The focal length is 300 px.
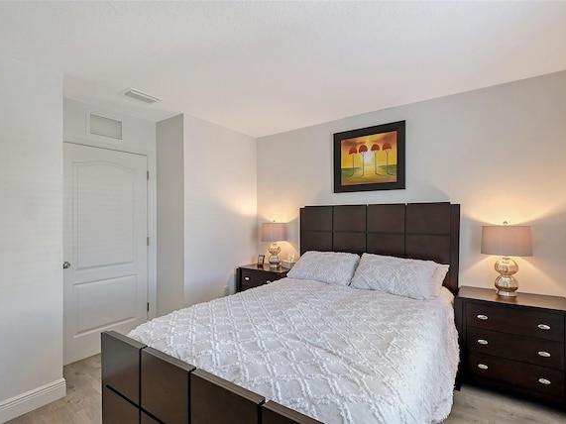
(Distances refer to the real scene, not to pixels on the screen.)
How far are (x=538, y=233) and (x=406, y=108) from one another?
1.62 m

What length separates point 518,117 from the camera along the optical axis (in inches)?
97.4

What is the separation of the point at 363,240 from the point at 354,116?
1405 millimetres

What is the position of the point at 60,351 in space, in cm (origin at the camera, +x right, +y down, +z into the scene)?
(-175, 110, 239)

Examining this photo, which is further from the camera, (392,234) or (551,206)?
(392,234)

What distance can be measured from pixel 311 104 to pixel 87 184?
2.39 metres

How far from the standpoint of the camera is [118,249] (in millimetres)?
3260

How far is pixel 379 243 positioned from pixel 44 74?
10.7 feet

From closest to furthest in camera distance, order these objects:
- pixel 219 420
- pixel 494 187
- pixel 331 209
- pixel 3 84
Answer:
1. pixel 219 420
2. pixel 3 84
3. pixel 494 187
4. pixel 331 209

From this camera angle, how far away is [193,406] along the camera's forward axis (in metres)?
1.23

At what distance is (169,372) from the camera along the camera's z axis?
1.33m

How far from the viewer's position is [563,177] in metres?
2.31

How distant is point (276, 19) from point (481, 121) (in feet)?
6.79

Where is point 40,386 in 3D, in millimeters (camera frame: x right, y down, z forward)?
(-1809, 1306, 2256)

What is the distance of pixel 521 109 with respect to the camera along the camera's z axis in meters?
2.46

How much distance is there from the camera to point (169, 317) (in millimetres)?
1944

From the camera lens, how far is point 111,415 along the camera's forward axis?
165 centimetres

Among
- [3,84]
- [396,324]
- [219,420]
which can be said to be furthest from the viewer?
[3,84]

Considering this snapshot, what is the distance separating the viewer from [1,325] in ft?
6.89

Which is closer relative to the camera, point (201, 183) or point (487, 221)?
point (487, 221)

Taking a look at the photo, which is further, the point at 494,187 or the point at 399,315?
the point at 494,187

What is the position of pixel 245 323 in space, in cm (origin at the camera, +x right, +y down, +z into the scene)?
(-23, 68, 182)

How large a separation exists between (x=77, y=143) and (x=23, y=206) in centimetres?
100
